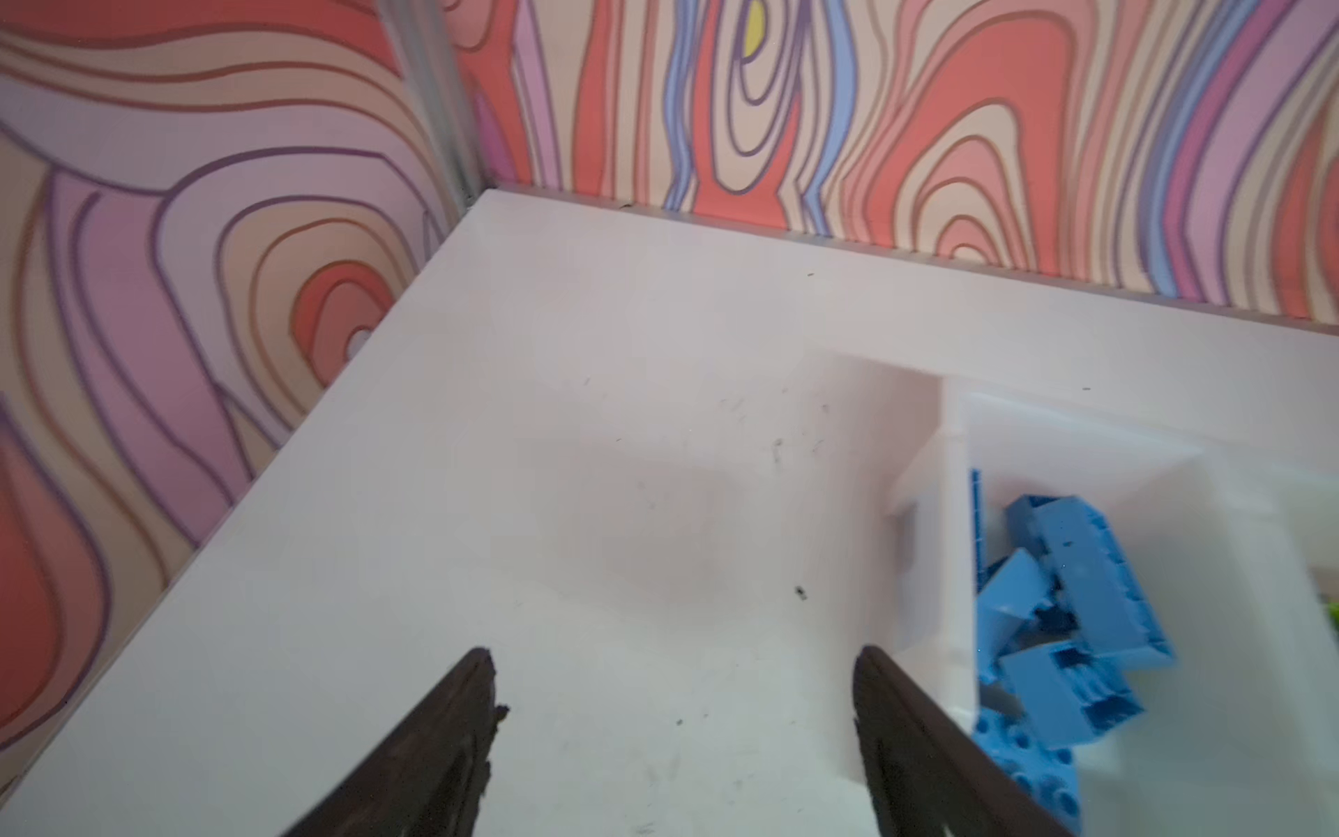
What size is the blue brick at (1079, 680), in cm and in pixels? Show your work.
True size ~ 4.1 cm
Edge pixels: (1025, 710), (1111, 664)
Apparent size = sqrt((1111 - 1025)**2 + (710 - 664)**2) = 98 px
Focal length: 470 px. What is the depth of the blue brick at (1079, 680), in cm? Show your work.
Distance from the camera = focal length * true size / apparent size = 470 * 4.1 / 98 = 19.7 cm
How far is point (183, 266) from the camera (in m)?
0.275
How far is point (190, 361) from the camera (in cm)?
28.8
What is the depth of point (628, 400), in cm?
32.0
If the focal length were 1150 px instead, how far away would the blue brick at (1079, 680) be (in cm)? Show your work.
Distance from the camera = focal length * true size / apparent size = 1150 * 4.1 / 98 = 48.1 cm
